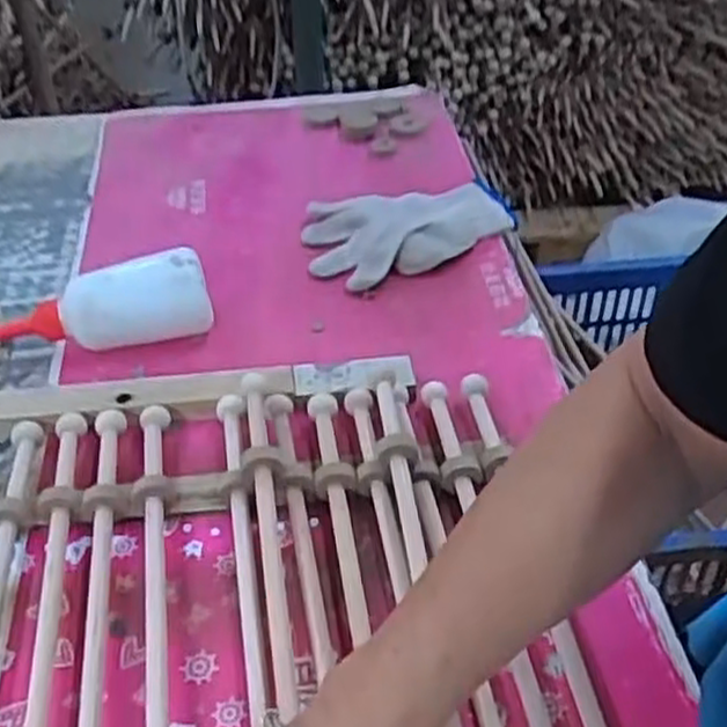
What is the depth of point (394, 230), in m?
0.734
